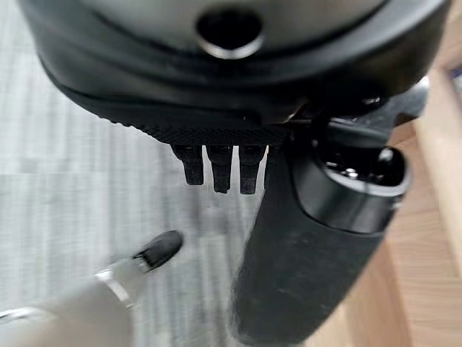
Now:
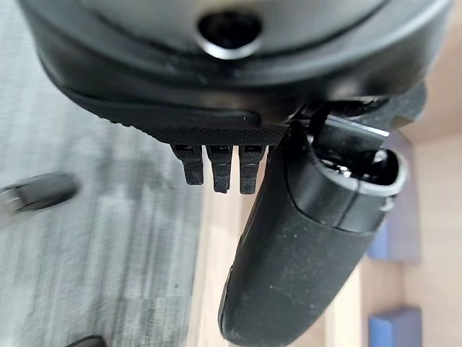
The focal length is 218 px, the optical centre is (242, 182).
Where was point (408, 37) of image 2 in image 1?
on the gripper
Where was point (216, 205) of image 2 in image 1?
hidden
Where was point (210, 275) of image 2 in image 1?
hidden
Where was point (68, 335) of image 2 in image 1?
out of view
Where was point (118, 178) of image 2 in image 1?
[205, 224]
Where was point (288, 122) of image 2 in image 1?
on the gripper
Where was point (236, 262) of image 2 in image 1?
on the gripper
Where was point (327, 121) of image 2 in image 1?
on the gripper
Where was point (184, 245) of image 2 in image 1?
hidden
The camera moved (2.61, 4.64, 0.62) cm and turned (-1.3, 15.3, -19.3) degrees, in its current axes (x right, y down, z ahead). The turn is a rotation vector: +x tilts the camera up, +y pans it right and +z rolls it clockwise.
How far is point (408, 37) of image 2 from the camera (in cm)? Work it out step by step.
Match in image 1: it moves with the camera, so can't triangulate
Depth ≈ 4.0 cm
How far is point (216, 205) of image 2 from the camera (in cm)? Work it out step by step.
Match in image 1: hidden, so can't triangulate
Depth ≈ 66.6 cm
